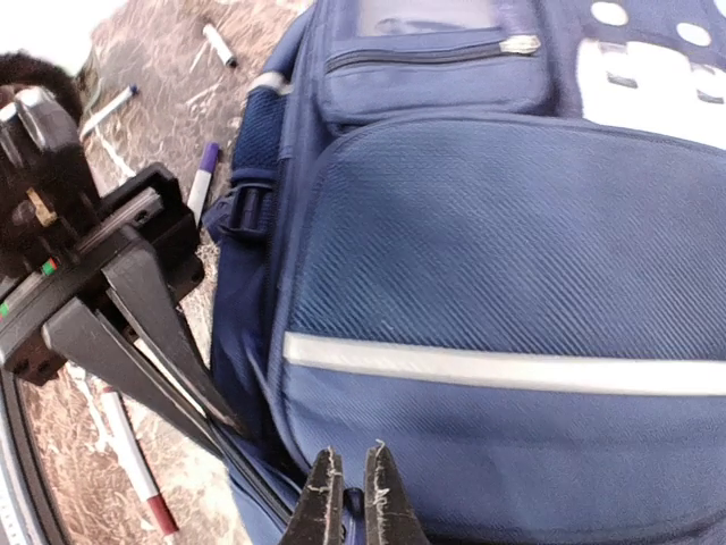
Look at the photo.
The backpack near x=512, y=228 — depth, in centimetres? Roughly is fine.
12 cm.
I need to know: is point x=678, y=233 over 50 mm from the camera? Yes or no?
Yes.
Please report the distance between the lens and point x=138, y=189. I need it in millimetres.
133 mm.
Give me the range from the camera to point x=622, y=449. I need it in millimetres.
96 mm.
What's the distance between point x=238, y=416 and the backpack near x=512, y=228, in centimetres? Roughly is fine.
11 cm.
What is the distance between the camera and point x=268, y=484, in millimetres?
113 mm.
